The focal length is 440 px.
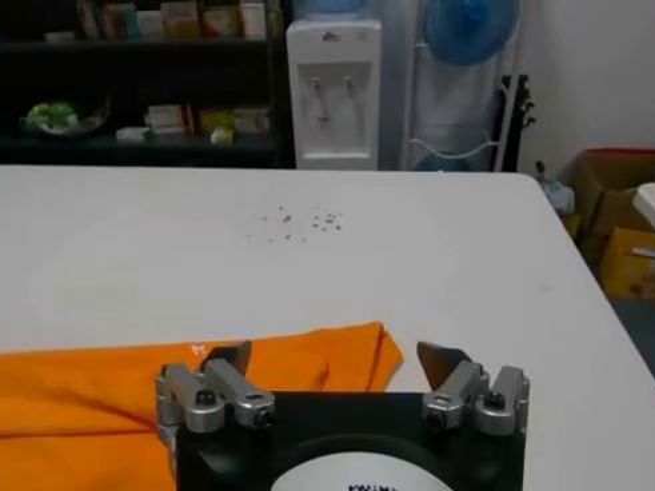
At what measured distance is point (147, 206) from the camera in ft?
2.001

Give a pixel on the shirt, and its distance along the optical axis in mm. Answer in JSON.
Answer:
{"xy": [84, 394], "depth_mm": 339}

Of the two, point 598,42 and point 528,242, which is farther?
point 598,42

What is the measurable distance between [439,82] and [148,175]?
4.554ft

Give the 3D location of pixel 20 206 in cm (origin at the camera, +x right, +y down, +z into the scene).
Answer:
(-45.2, -5.8, 62.5)

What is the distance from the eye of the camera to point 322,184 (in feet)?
2.112

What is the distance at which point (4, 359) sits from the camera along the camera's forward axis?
1.231 ft

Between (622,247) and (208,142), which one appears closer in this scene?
(622,247)

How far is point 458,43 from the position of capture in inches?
50.36

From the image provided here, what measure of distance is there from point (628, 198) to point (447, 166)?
623mm

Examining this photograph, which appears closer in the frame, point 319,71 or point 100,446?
point 100,446

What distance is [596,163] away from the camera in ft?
5.835

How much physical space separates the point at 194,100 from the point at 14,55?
2.663ft

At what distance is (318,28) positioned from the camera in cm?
134.7

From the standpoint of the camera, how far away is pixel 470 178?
0.638 meters

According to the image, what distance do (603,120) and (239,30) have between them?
1.467 m

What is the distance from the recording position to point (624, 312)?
1498 mm

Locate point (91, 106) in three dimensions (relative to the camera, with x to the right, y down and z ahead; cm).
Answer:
(-105.6, -62.2, 190.9)
